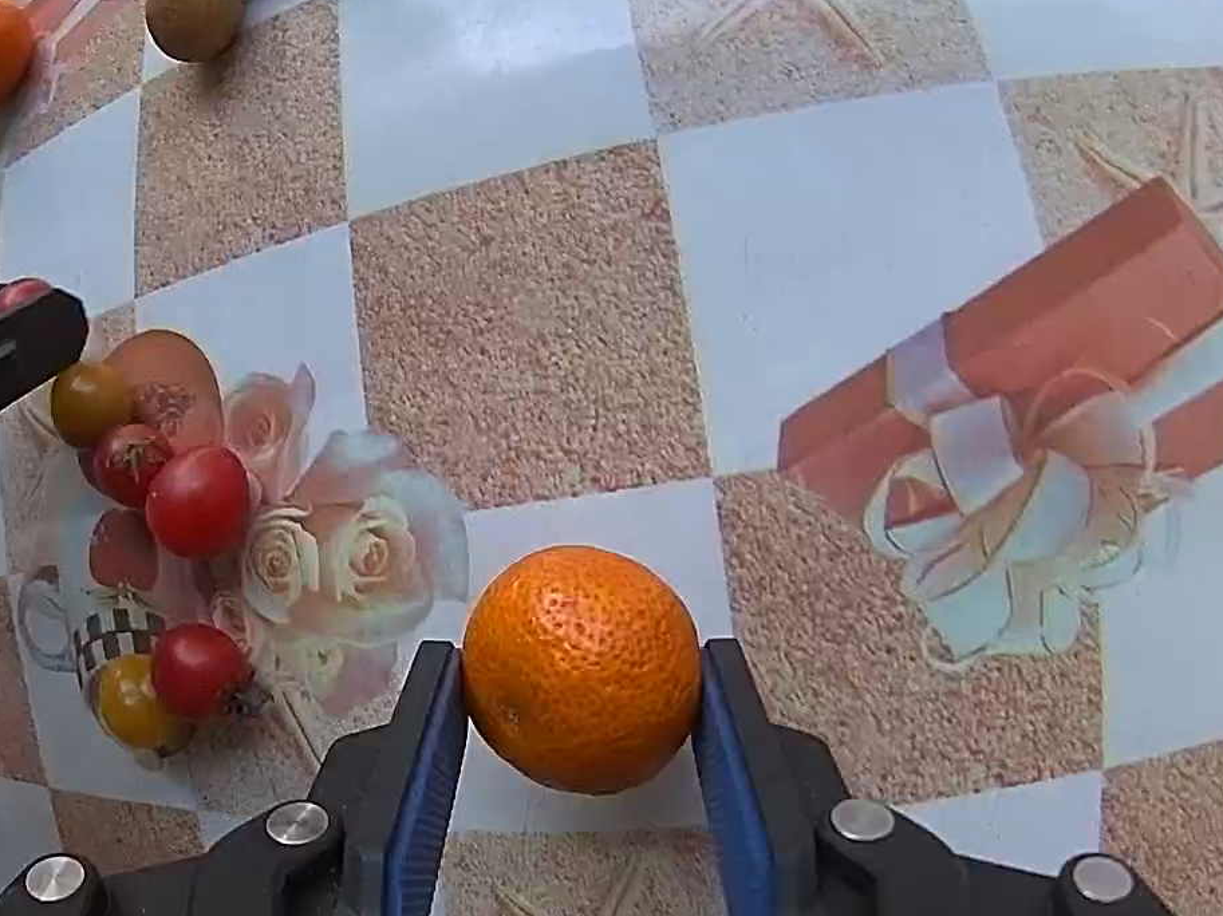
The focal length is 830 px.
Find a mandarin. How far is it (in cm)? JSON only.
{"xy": [576, 648], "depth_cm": 10.3}
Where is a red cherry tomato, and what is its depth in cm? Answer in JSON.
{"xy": [204, 492], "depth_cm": 15.3}
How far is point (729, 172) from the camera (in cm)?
14.0
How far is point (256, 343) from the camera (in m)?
0.169
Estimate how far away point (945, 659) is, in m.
0.128
